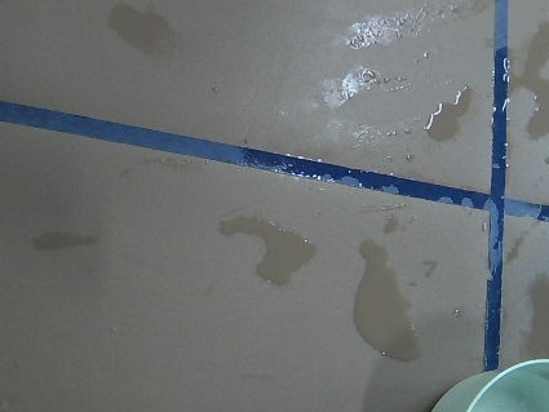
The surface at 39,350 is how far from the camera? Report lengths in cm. It's 26.7 centimetres away.
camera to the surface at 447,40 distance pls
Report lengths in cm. 37.2 centimetres, roughly.
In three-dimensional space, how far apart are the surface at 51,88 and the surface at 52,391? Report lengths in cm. Estimated: 14.3 centimetres.
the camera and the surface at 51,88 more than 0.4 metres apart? No
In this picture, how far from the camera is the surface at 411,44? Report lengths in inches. Around 14.3 inches.
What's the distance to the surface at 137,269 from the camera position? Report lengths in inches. Roughly 11.3 inches from the viewpoint.
